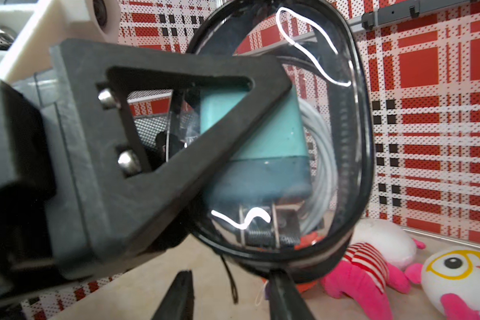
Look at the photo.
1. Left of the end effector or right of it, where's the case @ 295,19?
right
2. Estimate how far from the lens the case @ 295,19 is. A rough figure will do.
11 centimetres
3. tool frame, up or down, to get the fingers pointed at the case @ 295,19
up
